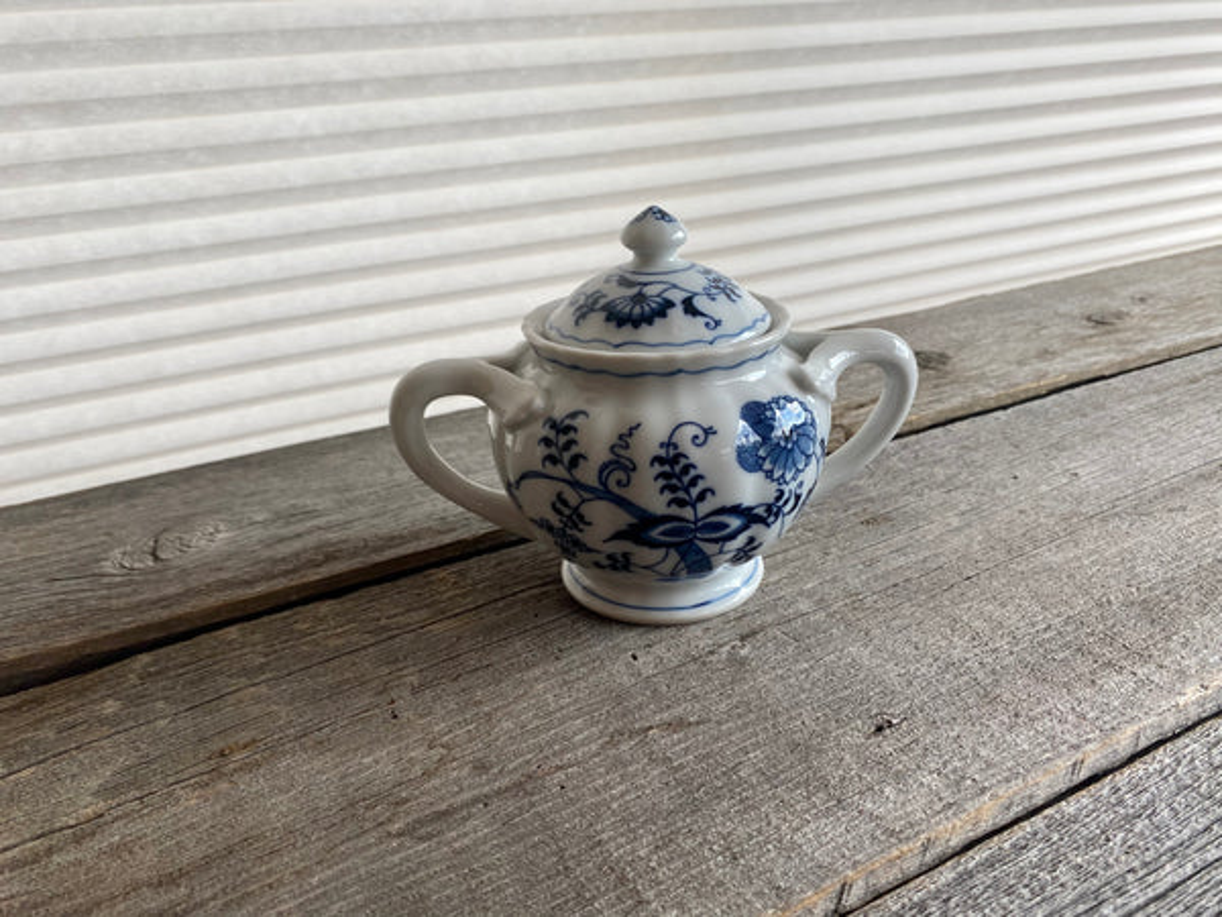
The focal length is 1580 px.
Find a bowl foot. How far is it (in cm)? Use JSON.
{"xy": [662, 594], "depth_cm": 52.2}
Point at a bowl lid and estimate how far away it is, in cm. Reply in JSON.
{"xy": [656, 298], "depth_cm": 48.4}
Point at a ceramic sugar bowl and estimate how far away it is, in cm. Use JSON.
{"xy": [656, 428], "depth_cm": 47.3}
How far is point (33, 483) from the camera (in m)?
0.69
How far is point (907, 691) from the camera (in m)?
0.48
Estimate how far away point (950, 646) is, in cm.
50.5
